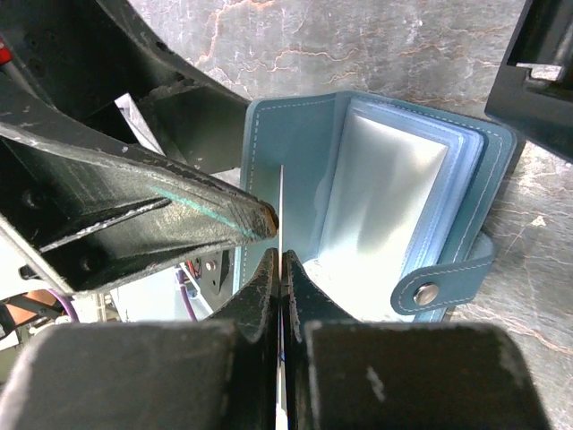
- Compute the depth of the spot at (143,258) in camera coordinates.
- Close to 133 mm.
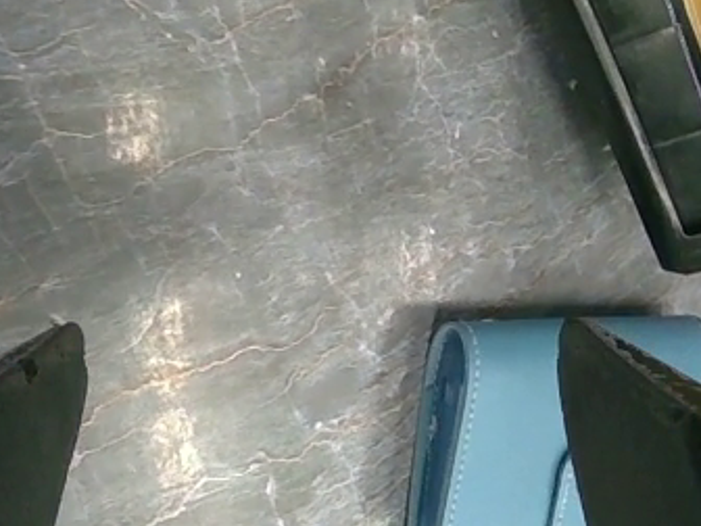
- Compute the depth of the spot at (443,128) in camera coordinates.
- Close to 222 mm.
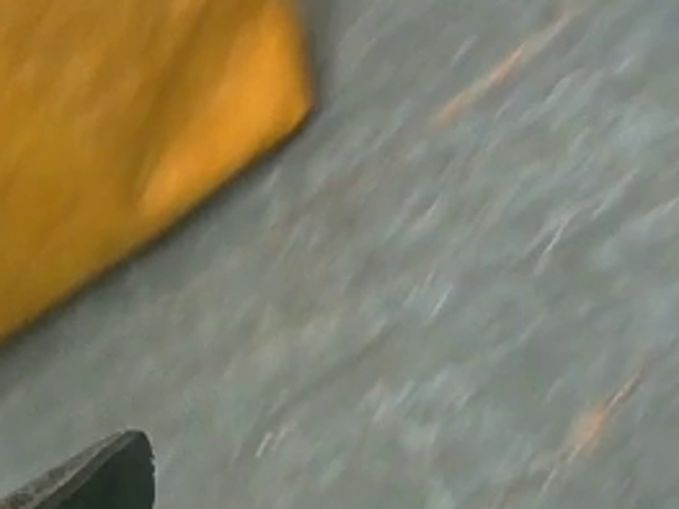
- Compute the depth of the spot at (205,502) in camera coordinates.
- Close to 414 mm.
